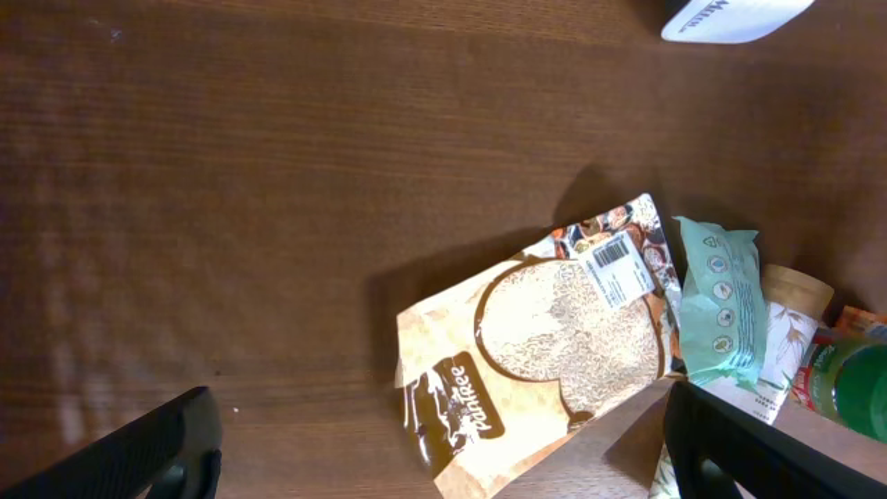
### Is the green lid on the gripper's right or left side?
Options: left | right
right

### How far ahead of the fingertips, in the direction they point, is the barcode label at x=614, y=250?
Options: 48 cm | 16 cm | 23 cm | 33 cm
23 cm

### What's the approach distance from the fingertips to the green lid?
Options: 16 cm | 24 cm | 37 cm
16 cm

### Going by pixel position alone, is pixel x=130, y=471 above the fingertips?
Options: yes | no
no

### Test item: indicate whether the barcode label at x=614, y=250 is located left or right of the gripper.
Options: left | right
right

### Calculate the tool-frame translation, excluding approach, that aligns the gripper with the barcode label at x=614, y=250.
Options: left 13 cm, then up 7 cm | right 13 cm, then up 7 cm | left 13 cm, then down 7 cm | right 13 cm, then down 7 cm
right 13 cm, then down 7 cm

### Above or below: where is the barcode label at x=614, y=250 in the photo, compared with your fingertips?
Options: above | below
above

